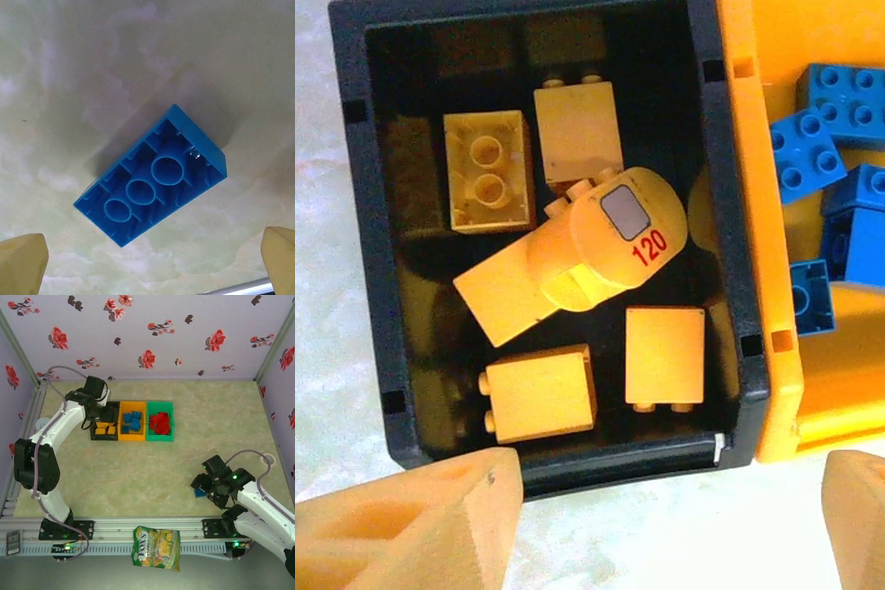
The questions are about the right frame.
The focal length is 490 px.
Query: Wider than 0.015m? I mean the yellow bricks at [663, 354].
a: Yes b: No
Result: a
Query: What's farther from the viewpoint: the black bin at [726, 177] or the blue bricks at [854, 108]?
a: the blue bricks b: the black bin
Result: a
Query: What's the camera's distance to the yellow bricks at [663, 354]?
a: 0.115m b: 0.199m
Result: b
